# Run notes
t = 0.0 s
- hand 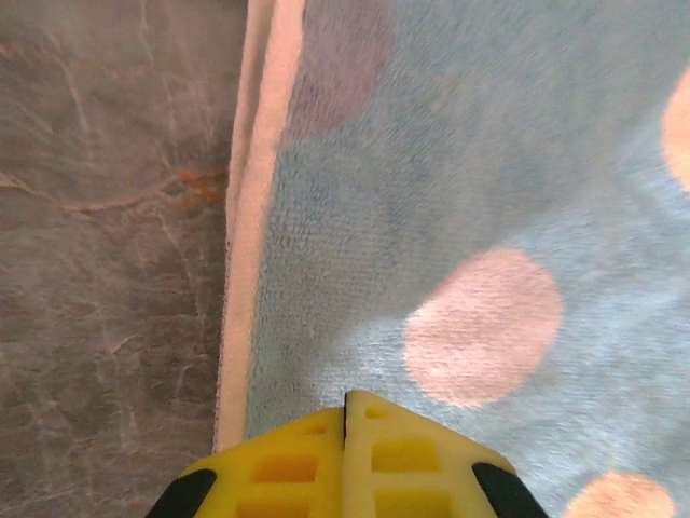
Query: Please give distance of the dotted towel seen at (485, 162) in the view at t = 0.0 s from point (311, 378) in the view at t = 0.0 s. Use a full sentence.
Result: As the crow flies, the dotted towel seen at (485, 162) in the view at t = 0.0 s to point (311, 378) in the view at t = 0.0 s is 7.0 cm.
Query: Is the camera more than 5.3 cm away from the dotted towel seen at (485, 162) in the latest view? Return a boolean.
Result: true
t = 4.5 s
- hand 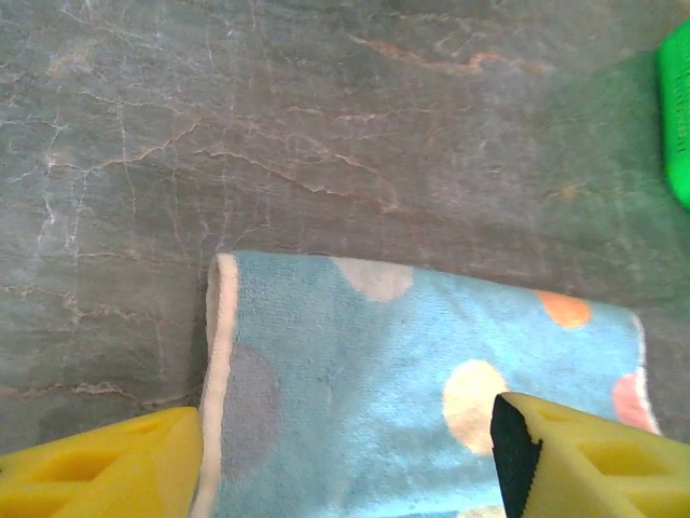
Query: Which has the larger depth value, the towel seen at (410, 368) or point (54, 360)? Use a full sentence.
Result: Measured from the camera, the farther of the towel seen at (410, 368) and point (54, 360) is the towel seen at (410, 368).
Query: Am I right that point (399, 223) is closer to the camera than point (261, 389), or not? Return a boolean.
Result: false
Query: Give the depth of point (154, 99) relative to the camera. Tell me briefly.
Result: Point (154, 99) sits 18.1 cm from the camera.
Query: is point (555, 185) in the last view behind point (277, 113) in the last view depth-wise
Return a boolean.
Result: true
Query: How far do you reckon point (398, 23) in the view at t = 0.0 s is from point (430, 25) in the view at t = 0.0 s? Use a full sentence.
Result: Going straight from point (398, 23) in the view at t = 0.0 s to point (430, 25) in the view at t = 0.0 s covers 0.8 cm.
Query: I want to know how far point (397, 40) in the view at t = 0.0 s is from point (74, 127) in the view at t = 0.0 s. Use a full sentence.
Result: Point (397, 40) in the view at t = 0.0 s and point (74, 127) in the view at t = 0.0 s sit about 7.4 cm from each other.
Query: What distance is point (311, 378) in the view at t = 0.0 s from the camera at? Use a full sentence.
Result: Point (311, 378) in the view at t = 0.0 s appears at a camera distance of 10.6 cm.
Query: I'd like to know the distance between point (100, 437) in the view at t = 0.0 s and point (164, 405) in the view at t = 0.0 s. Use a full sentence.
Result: As the crow flies, point (100, 437) in the view at t = 0.0 s to point (164, 405) in the view at t = 0.0 s is 1.7 cm.
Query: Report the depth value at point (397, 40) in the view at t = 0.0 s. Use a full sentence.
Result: In camera coordinates, point (397, 40) in the view at t = 0.0 s has a depth of 9.8 cm.
